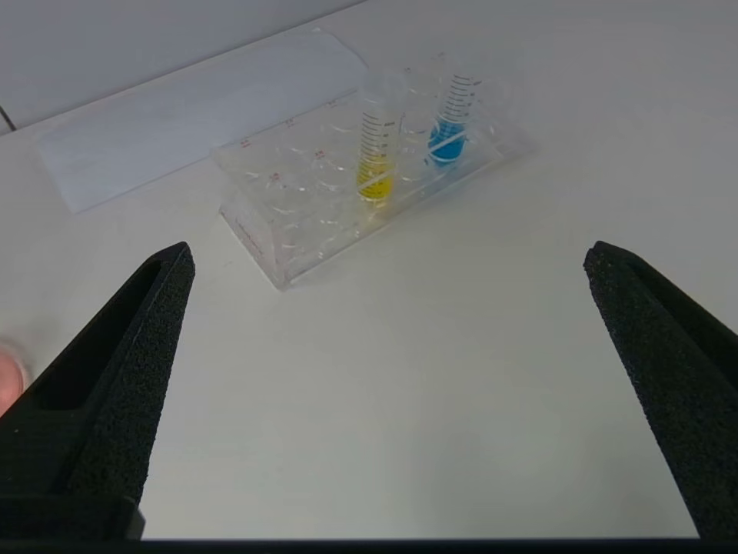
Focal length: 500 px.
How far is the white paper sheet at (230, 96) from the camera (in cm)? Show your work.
Physical size ~ 30.2 cm
Endpoints: (51, 175), (345, 47)
Apparent size = sqrt((345 - 51)**2 + (175 - 47)**2) = 321 px
Depth = focal length * physical size / apparent size = 500 * 30.2 / 321 = 47.0 cm
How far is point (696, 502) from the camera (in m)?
0.080
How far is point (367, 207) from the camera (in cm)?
40.1
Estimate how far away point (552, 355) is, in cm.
35.8
